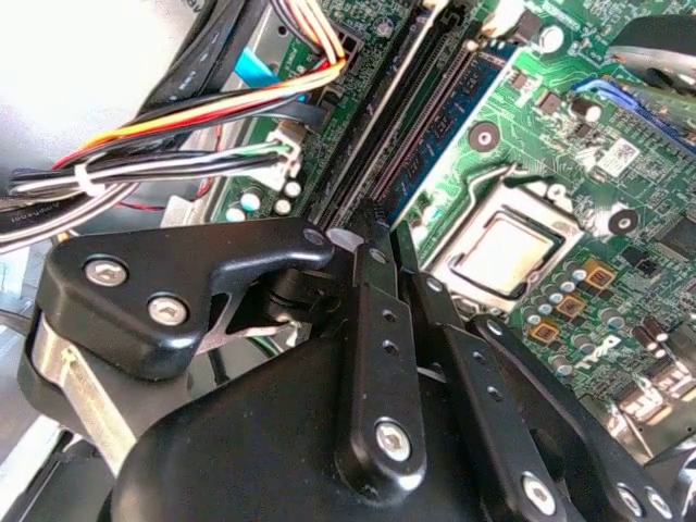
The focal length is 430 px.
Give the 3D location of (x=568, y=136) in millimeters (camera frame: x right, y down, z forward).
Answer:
(86, -47, 166)

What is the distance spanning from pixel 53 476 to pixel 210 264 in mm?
182

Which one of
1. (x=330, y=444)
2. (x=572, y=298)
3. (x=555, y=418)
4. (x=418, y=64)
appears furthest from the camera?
(x=572, y=298)

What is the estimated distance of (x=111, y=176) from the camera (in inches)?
4.72

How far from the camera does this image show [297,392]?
0.245 feet

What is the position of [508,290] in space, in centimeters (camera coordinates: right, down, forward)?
(7.4, 1.5, 19.8)

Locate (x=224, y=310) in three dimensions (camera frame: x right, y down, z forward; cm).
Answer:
(-2.9, 1.2, 10.1)

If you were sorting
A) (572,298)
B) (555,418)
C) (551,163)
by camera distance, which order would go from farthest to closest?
(572,298) > (551,163) > (555,418)

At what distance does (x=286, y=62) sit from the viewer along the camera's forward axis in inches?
6.14

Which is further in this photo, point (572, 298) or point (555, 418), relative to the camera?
point (572, 298)

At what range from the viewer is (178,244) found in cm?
9.0

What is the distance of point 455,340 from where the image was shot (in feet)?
0.324

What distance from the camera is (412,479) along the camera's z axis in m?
0.063

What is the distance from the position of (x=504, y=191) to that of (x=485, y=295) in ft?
0.167

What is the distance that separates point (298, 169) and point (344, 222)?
0.112 ft

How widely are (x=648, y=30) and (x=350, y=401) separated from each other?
0.123 m

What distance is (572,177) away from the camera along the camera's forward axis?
6.87 inches

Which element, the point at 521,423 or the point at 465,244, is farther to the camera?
the point at 465,244

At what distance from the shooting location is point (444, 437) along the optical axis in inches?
3.12

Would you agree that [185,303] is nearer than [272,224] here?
Yes

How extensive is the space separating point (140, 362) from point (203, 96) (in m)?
0.075

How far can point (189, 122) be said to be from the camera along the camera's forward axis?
11.6 centimetres

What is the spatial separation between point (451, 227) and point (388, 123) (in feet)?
0.180
